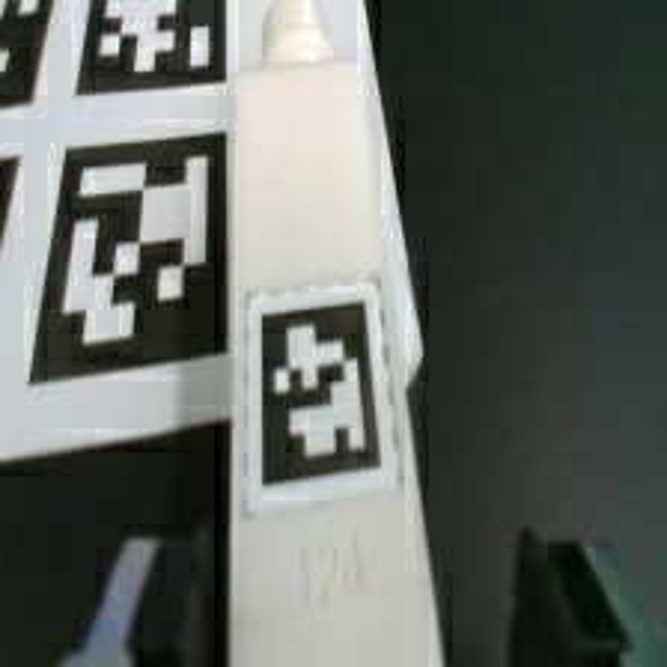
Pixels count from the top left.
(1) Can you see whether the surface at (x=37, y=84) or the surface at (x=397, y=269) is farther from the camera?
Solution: the surface at (x=37, y=84)
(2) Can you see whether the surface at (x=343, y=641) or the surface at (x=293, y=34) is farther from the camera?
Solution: the surface at (x=293, y=34)
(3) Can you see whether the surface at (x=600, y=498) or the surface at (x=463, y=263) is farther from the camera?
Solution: the surface at (x=463, y=263)
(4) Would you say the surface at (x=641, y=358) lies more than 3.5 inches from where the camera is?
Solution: yes
